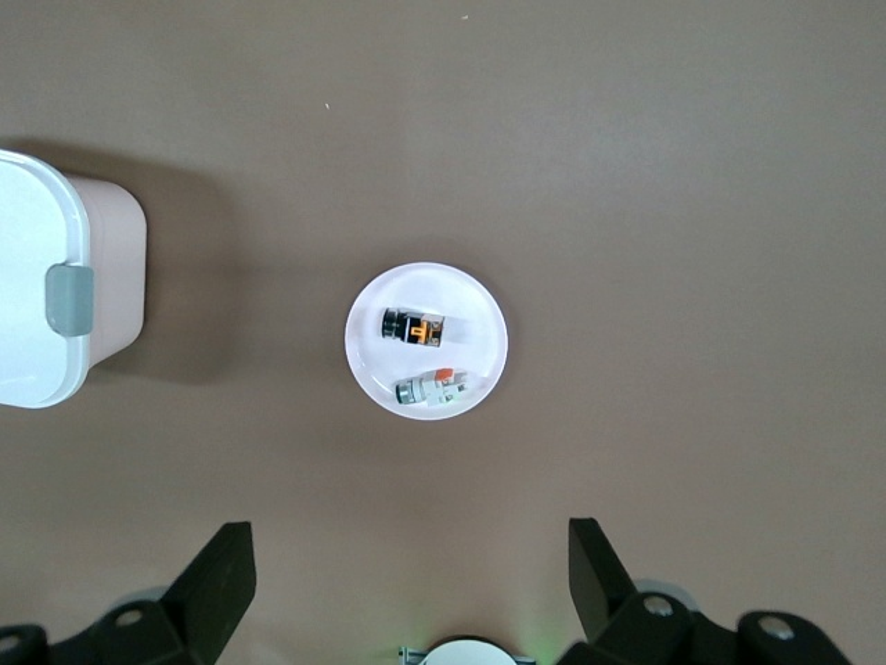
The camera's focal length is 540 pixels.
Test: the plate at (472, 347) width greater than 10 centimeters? yes
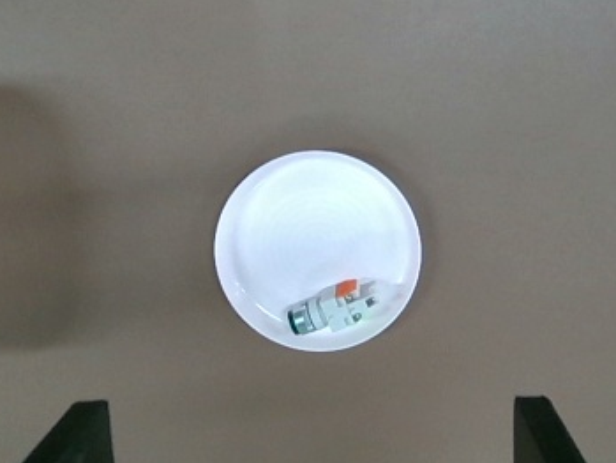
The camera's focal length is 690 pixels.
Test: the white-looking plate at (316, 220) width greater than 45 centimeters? no
